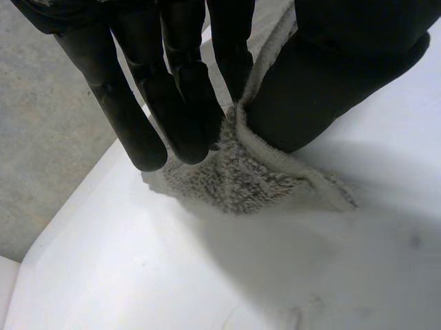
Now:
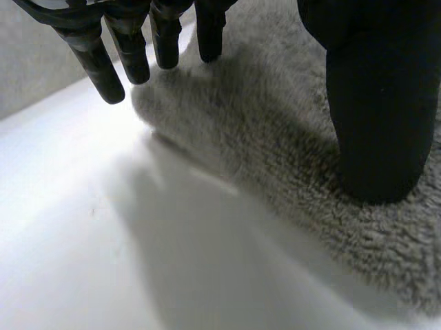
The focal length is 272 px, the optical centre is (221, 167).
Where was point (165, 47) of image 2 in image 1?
moved
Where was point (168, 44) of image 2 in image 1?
moved
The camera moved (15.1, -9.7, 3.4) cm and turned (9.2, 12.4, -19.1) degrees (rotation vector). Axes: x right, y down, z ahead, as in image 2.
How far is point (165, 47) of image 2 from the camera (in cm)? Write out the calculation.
Same point in image 1: it moved, so can't triangulate
Depth ≈ 18.7 cm
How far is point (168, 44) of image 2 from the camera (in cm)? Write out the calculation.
Same point in image 1: it moved, so can't triangulate
Depth ≈ 18.5 cm
